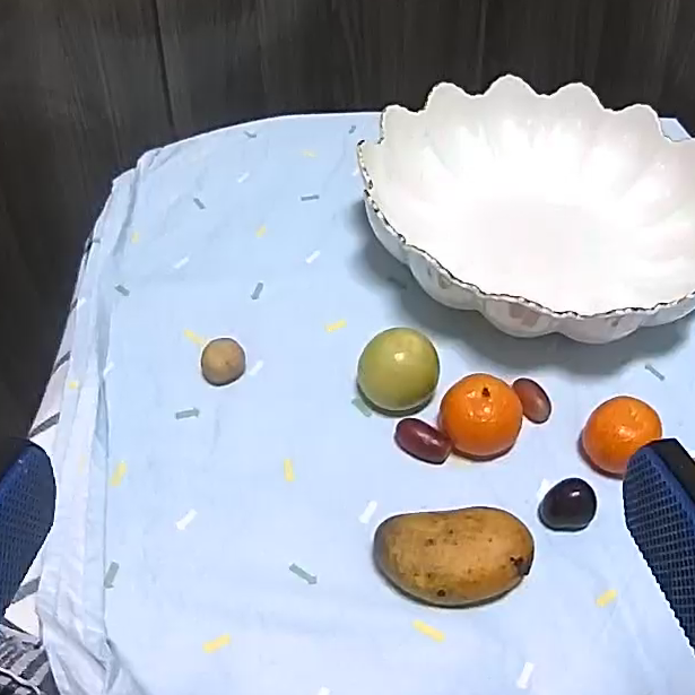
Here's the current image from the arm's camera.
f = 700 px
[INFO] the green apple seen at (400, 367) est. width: 0.046 metres
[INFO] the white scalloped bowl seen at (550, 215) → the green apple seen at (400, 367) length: 0.222 metres
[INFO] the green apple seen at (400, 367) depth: 0.379 metres
